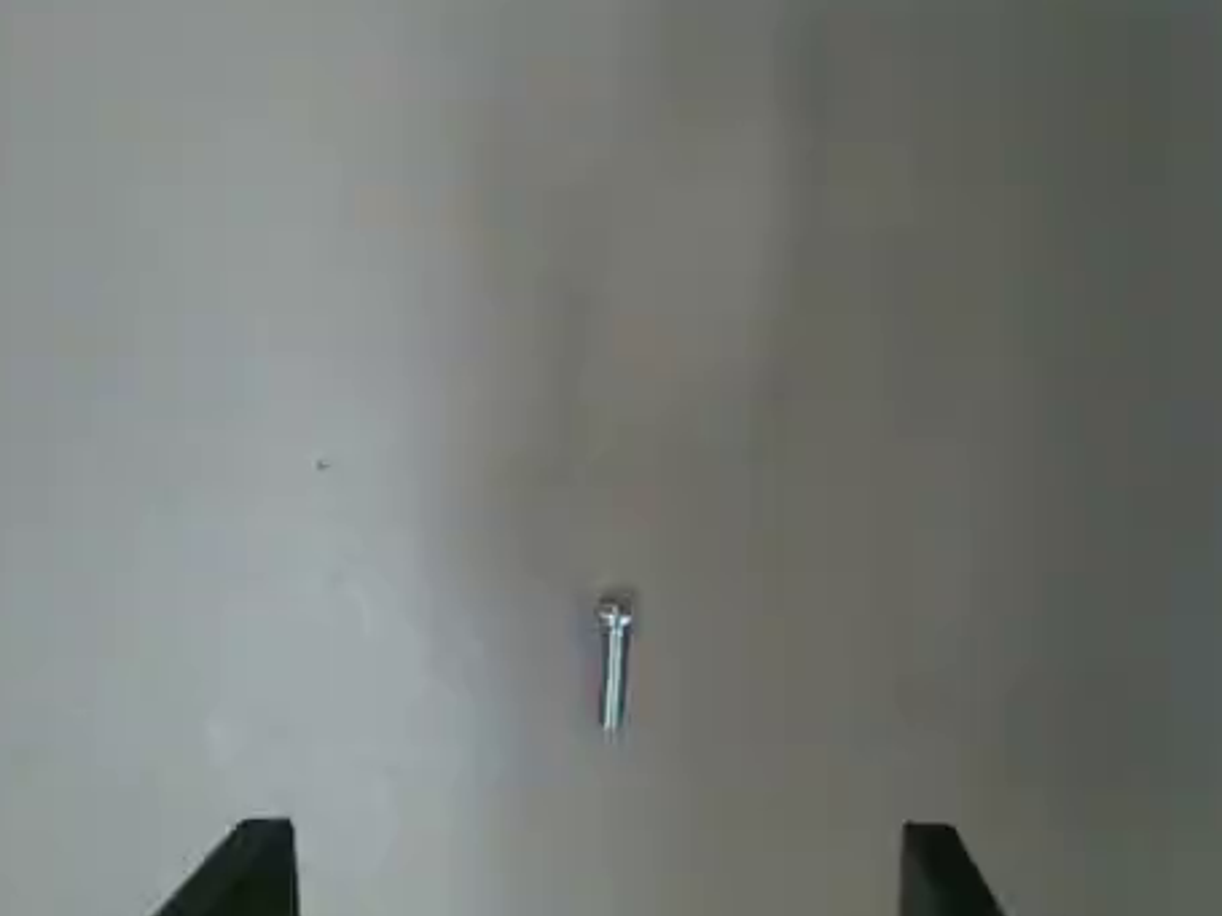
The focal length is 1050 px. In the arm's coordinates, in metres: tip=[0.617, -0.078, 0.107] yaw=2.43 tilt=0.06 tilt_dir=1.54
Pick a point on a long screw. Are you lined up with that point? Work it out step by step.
Long screw: pixel (611, 662)
Spot straight below the gripper: (619, 628)
Error right in the image ~ -0.002 m
Error up in the image ~ -0.008 m
Image right, in the arm's axes = (cos(yaw), sin(yaw)) = (cos(2.43), sin(2.43)) = (-0.757, 0.653)
Image up, in the arm's axes = (-sin(yaw), cos(yaw)) = (-0.653, -0.757)
Move = error right * image right + error up * image up = -0.002 * (-0.757, 0.653) + (-0.008) * (-0.653, -0.757) = (0.007, 0.005) m
Target = tip + move = (0.617, -0.078) + (0.007, 0.005) = (0.624, -0.073) m
Length of the move = sqrt(0.007**2 + 0.005**2) = 0.009 m
Lined up (within 0.02 m)? 0.009 < 0.02, so yes
